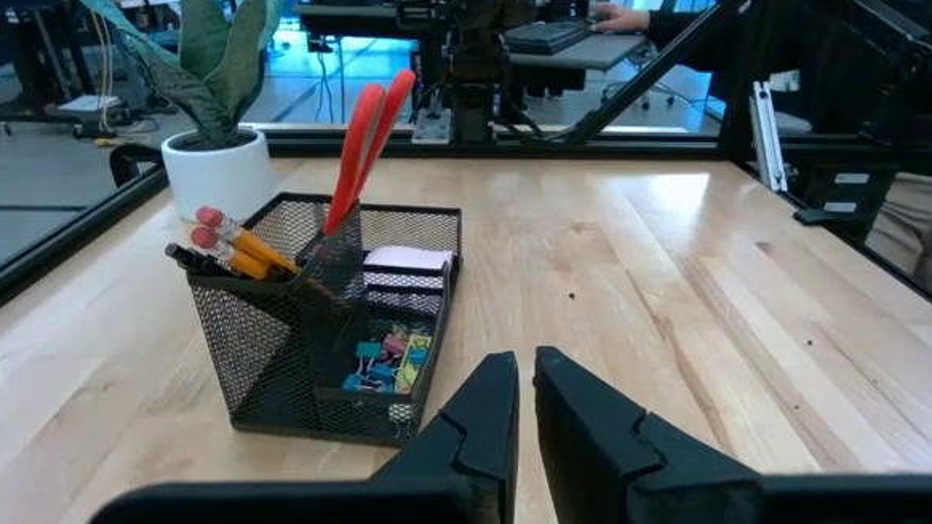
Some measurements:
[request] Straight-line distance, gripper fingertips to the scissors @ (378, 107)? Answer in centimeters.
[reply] About 19.6 cm from the scissors @ (378, 107).
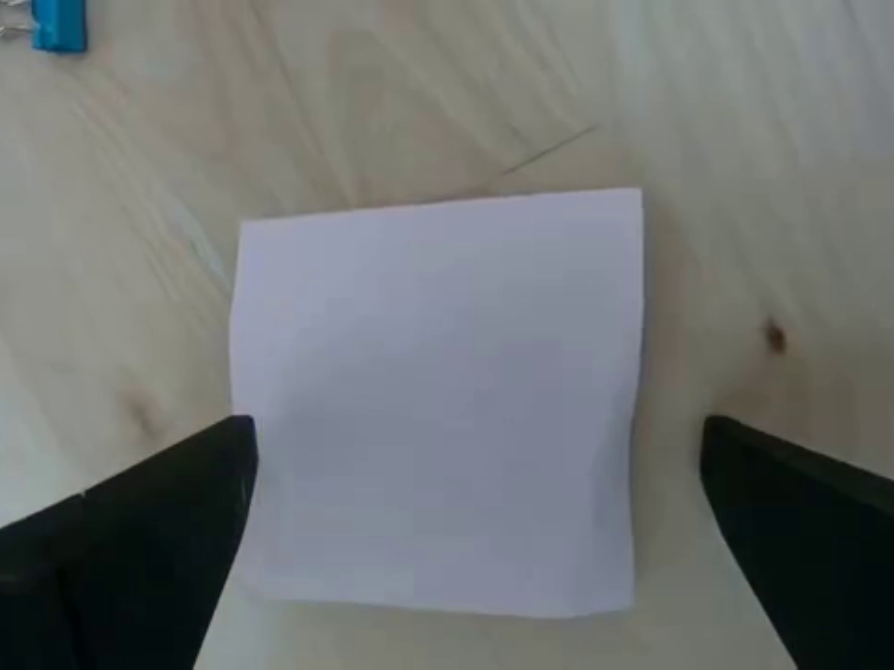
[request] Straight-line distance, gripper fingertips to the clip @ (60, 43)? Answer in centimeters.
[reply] About 10.4 cm from the clip @ (60, 43).
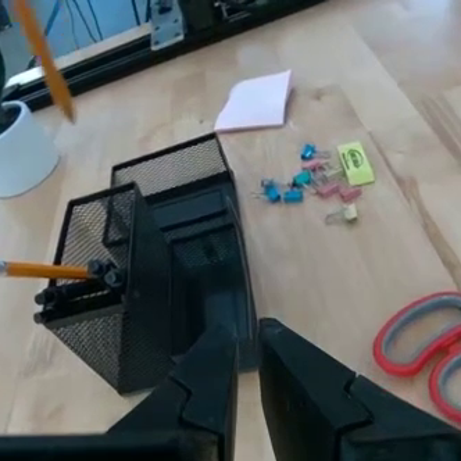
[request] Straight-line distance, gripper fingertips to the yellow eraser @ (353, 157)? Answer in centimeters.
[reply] About 31.8 cm from the yellow eraser @ (353, 157).
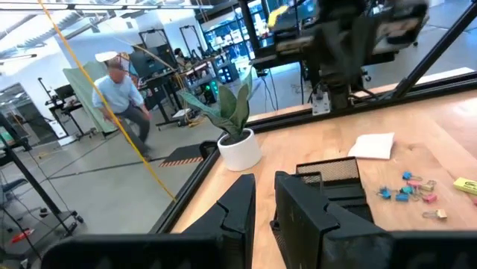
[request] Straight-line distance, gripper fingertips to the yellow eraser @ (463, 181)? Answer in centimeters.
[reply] About 39.4 cm from the yellow eraser @ (463, 181).
